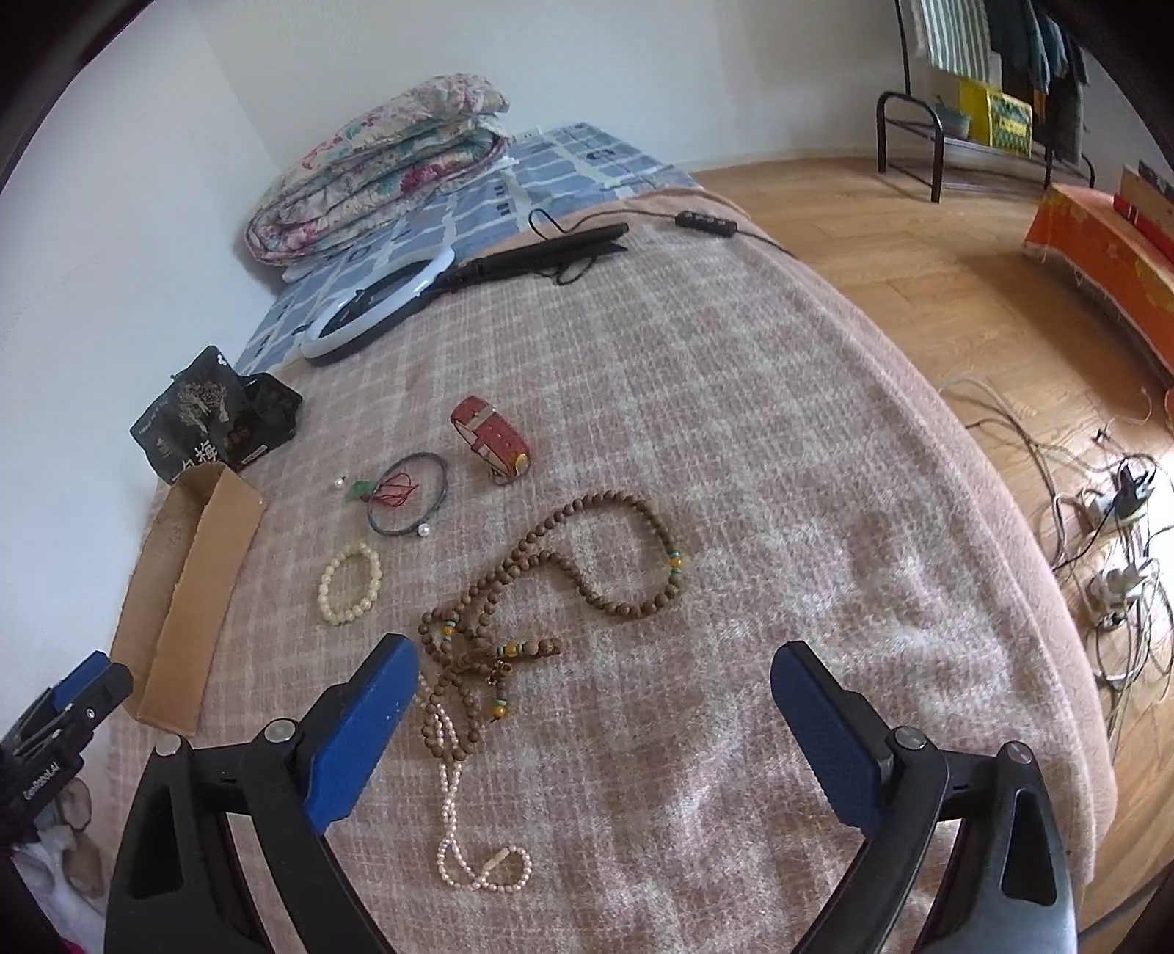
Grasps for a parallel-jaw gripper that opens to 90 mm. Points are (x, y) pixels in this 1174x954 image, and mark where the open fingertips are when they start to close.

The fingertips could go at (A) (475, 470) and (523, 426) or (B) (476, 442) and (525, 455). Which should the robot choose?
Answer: A

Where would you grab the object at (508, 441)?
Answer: [[471, 468], [517, 421]]

